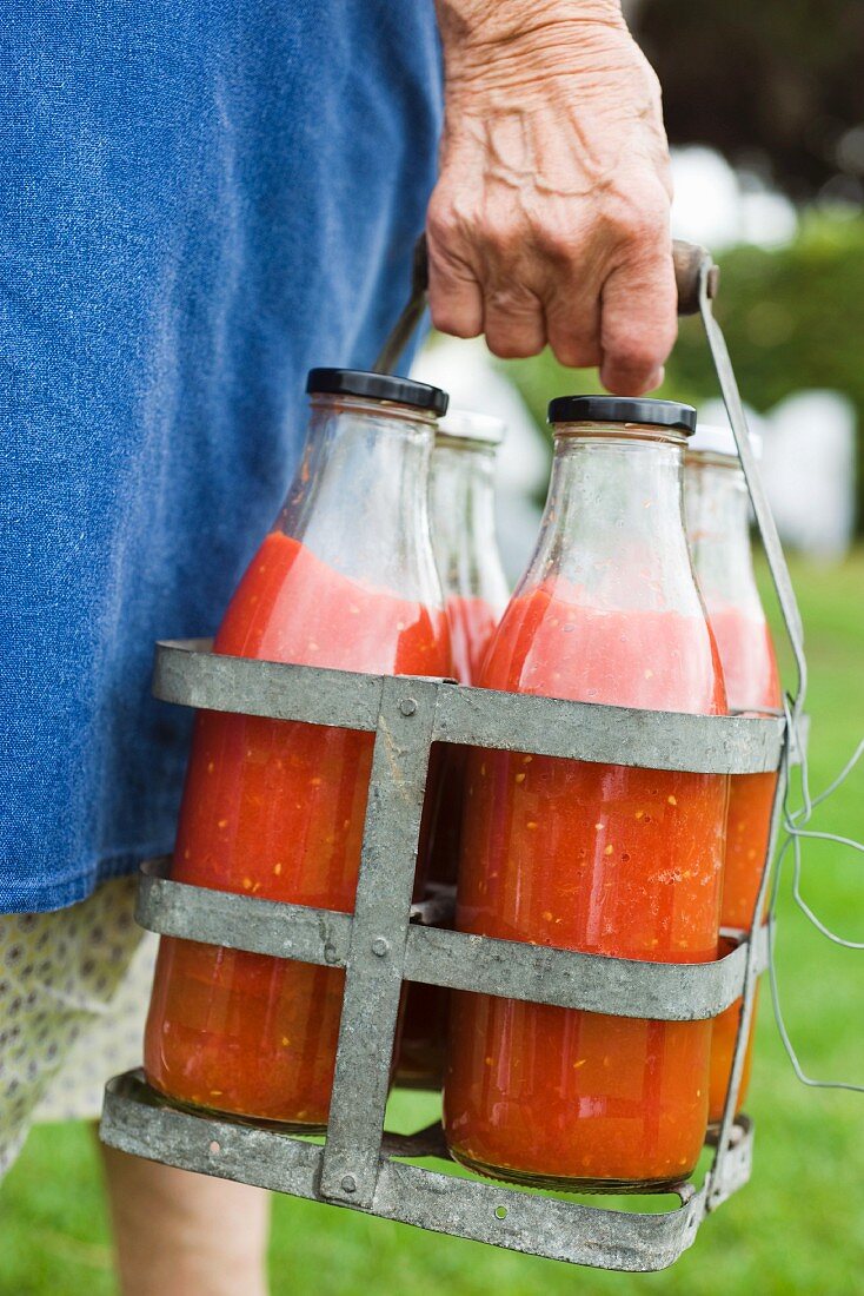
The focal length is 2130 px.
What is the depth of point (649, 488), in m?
0.70
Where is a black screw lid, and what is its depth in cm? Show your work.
Position in the image: (623, 411)
Edge pixels: (550, 407), (695, 416)
Size in the image = sqrt((695 - 550)^2 + (416 - 407)^2) = 145 px
Real size ≈ 4.7 cm
Distance from the camera = focal length * real size / size in the image = 2130 * 4.7 / 145 = 69.0 cm
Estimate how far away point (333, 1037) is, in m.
0.71
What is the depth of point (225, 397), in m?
0.81
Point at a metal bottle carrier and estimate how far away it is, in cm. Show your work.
Position in the image: (451, 951)
Edge pixels: (358, 1208), (699, 251)
Size in the image = sqrt((699 - 358)^2 + (1208 - 251)^2) = 1016 px
Real size ≈ 32.3 cm
Distance from the camera = focal length * real size / size in the image = 2130 * 32.3 / 1016 = 67.7 cm
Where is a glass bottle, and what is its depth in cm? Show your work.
Position in the image: (593, 825)
Edge pixels: (567, 1188), (619, 403)
Size in the image = sqrt((619 - 567)^2 + (1188 - 403)^2) = 787 px
Real size ≈ 25.1 cm
Distance from the camera = focal length * real size / size in the image = 2130 * 25.1 / 787 = 67.9 cm
